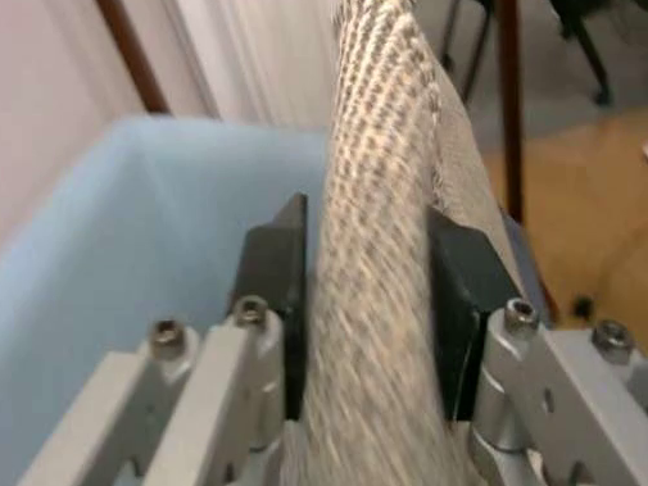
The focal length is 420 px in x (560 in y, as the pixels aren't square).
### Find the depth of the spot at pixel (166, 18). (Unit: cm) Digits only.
113.8

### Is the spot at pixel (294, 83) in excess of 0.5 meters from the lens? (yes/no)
Yes.

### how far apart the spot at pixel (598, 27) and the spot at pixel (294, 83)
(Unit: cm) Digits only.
157.2

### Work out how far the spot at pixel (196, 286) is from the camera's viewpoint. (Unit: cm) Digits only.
86.9

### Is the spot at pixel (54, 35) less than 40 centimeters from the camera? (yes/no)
No.

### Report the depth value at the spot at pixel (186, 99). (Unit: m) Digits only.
1.197

